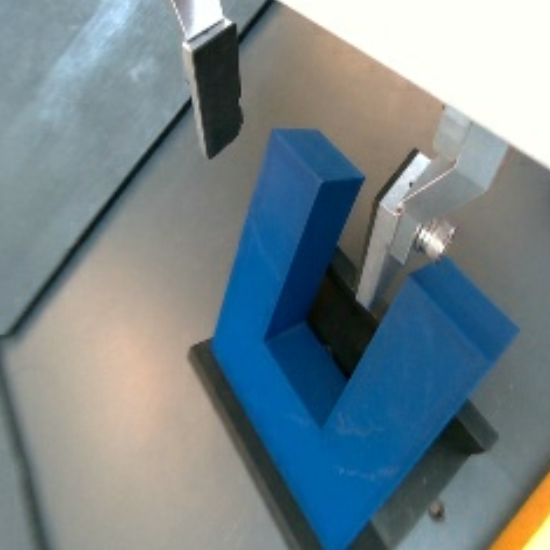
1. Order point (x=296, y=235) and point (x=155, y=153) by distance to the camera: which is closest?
point (x=296, y=235)
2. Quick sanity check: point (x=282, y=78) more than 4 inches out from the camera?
yes
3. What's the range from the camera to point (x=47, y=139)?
11.0 inches
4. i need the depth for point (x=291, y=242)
5.8 inches
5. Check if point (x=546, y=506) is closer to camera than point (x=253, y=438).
yes
